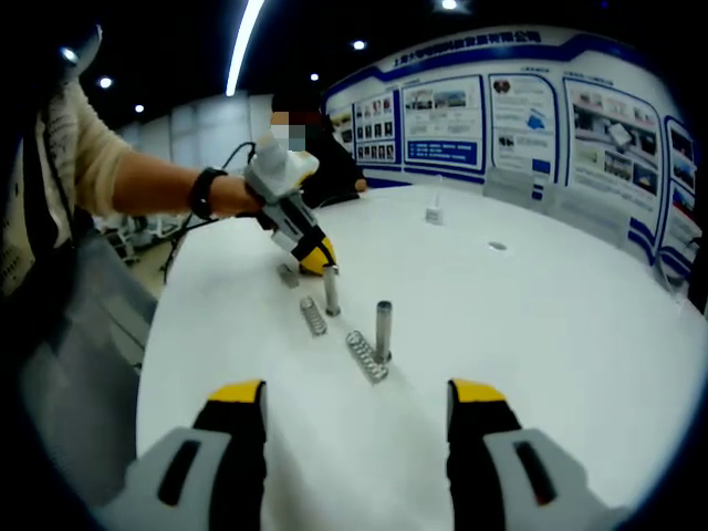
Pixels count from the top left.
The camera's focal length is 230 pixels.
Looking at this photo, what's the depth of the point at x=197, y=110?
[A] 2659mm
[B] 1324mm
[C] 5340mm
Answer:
[A] 2659mm
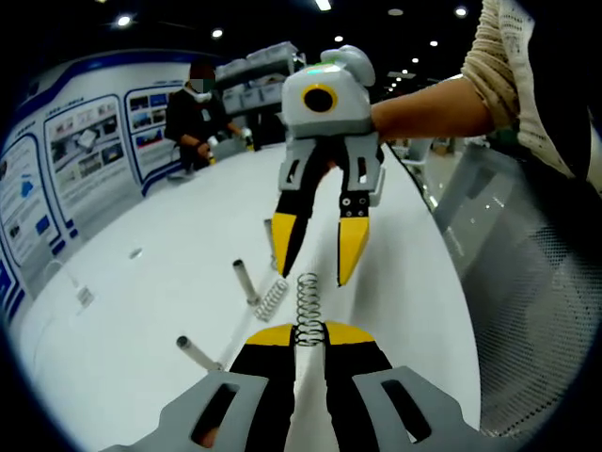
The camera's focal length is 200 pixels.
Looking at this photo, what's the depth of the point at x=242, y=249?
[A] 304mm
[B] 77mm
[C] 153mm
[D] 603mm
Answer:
[A] 304mm
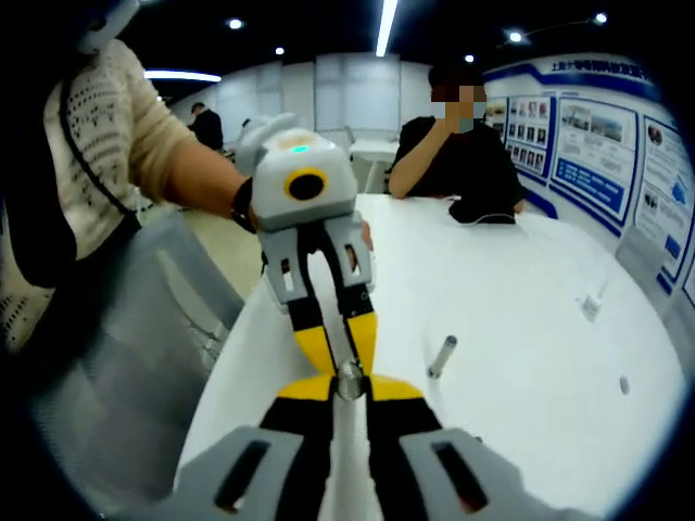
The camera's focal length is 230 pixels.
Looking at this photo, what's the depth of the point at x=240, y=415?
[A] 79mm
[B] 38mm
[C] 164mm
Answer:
[C] 164mm
